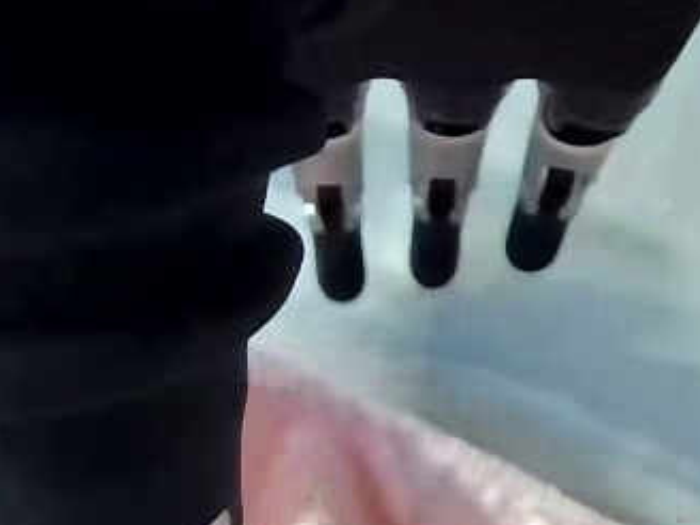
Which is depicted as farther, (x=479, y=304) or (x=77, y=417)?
(x=479, y=304)

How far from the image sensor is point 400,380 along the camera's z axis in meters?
0.19

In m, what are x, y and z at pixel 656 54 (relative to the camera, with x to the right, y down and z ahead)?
(0.036, -0.024, 0.076)

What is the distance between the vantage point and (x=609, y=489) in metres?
0.17

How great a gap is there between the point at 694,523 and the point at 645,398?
3.9cm

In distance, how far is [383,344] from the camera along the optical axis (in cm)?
19.4

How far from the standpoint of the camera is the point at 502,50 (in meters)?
0.07

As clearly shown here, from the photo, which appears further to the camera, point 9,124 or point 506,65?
point 506,65

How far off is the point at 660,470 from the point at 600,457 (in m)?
0.02

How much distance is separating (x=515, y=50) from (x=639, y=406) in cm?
13.8

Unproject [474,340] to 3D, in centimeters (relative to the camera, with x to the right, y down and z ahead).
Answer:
(3.7, 2.3, 18.8)

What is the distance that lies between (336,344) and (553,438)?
0.07 m

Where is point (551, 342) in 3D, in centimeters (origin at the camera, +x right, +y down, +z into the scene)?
(6.0, 2.3, 18.4)

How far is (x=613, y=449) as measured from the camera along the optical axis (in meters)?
0.17

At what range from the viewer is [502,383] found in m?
0.18

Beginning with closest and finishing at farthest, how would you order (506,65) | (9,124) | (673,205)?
(9,124)
(506,65)
(673,205)

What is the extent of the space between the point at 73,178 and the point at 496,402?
154 mm

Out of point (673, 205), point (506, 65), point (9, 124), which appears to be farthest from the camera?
point (673, 205)

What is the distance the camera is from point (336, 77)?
0.214ft

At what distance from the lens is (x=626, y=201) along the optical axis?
7.38 inches

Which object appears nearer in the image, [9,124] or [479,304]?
[9,124]

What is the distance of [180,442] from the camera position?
0.06 meters

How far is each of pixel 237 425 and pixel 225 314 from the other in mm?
17
